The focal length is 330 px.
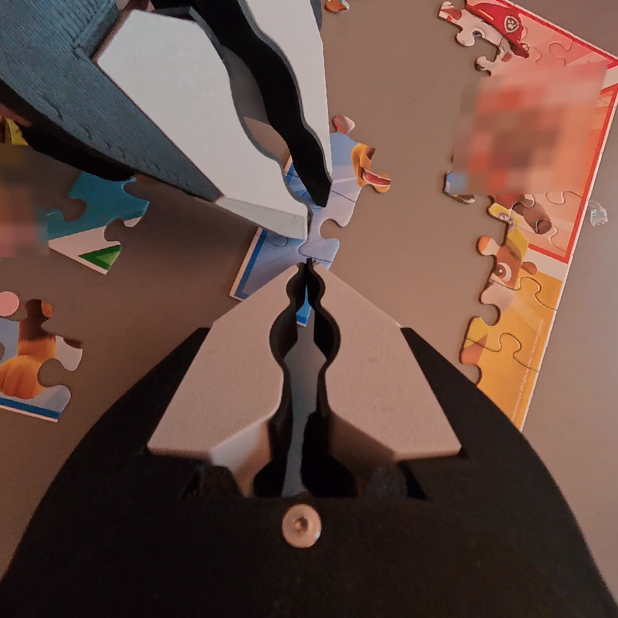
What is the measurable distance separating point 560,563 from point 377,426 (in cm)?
3.2

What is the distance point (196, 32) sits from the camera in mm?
71

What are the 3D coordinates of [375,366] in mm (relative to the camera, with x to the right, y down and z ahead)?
(17, 14, 84)

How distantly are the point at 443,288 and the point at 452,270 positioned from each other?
11 millimetres

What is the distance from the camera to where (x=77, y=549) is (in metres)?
0.051

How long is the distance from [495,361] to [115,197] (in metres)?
0.196

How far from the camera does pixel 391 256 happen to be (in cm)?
16.3

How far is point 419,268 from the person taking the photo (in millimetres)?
164

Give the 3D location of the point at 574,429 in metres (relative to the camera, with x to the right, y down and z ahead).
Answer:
(0.130, 0.058, 0.164)

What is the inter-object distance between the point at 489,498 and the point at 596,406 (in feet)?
0.515

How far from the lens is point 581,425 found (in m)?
0.165

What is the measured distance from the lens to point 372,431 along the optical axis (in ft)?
0.224

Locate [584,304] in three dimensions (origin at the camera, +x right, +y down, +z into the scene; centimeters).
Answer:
(14.4, -0.3, 17.3)

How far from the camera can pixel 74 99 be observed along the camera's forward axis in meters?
0.059

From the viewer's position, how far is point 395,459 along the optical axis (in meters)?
0.064

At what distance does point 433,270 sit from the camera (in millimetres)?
165

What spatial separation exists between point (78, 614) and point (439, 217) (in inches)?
7.09
